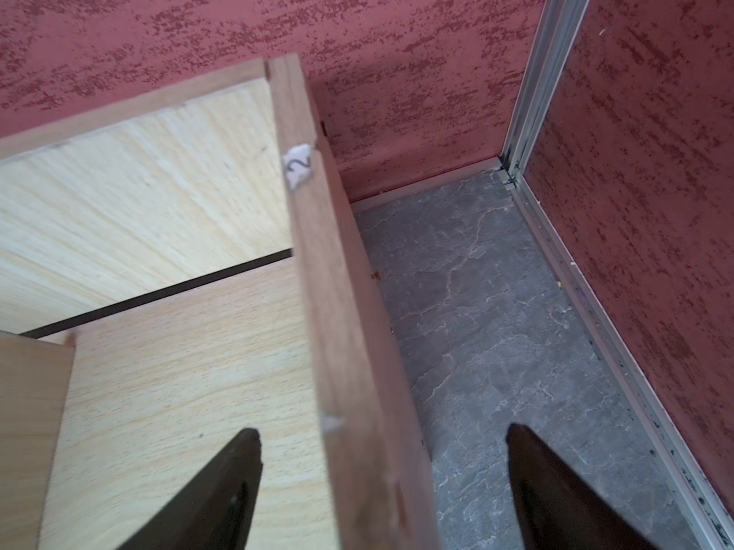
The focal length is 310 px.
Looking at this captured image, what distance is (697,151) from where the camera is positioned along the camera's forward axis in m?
0.26

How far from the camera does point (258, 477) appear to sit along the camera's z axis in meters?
0.09

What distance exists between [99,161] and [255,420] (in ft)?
0.42

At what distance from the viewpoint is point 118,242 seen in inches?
5.46

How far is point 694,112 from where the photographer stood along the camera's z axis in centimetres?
25.5

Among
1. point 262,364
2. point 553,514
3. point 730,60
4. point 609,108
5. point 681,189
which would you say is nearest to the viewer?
point 553,514

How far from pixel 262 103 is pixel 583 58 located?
42.5 cm

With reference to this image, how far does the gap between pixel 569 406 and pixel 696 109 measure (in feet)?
1.00

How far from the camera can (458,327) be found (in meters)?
0.42

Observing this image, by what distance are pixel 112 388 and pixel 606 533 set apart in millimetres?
236

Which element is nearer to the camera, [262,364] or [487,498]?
[262,364]

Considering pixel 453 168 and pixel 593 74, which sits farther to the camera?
pixel 453 168

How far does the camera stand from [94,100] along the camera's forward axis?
32.3cm

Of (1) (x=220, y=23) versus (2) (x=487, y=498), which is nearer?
(1) (x=220, y=23)

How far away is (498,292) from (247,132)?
396 mm

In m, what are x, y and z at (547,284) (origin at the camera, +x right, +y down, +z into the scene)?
(0.252, 0.013, 0.420)

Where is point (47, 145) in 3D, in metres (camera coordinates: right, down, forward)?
(-0.099, -0.038, 0.100)

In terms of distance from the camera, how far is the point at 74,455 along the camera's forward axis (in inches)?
6.99

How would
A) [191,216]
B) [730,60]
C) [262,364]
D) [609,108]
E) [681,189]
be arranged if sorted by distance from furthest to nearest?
1. [609,108]
2. [681,189]
3. [730,60]
4. [262,364]
5. [191,216]

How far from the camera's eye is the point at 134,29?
28.1cm

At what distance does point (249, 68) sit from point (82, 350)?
204mm

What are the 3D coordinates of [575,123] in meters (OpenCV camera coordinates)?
(0.276, -0.187, 0.391)

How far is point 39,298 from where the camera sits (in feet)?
0.52
